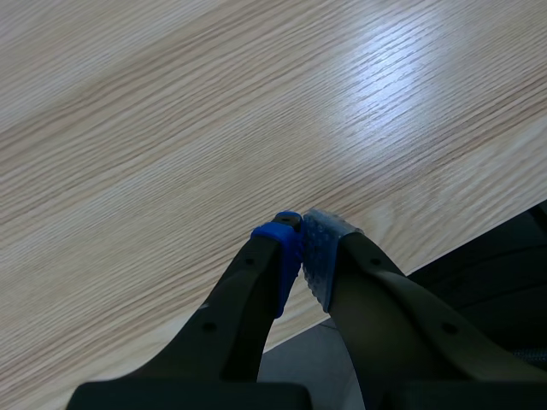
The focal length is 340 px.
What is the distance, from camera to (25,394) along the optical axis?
17.6 cm

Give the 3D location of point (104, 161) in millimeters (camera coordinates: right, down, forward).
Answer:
(-104, -31, 203)

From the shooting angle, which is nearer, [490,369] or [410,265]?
[490,369]

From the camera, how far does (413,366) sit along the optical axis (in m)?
0.065

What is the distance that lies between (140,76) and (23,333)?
167mm

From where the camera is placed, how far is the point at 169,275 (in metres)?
0.178

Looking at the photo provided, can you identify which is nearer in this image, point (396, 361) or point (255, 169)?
point (396, 361)

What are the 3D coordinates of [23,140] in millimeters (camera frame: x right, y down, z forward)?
(-167, -47, 220)

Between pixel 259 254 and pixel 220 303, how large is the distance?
22mm

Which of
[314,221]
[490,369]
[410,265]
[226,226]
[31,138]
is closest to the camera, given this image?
[490,369]

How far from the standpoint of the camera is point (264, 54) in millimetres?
201

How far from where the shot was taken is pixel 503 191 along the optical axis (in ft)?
0.515

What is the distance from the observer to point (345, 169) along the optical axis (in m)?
0.174

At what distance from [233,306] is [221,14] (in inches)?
8.21

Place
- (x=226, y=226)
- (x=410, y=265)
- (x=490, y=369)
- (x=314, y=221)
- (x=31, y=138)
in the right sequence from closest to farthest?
(x=490, y=369) < (x=314, y=221) < (x=410, y=265) < (x=226, y=226) < (x=31, y=138)

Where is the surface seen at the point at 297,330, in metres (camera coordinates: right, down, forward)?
(0.010, 0.056, 0.159)

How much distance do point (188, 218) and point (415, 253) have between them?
0.118 m

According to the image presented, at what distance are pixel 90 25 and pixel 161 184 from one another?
141 mm

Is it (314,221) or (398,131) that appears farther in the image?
(398,131)

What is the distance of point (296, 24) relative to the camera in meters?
0.202

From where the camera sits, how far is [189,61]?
21.0 centimetres

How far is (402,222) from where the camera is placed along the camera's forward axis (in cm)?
16.2

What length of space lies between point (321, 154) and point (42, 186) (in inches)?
6.81
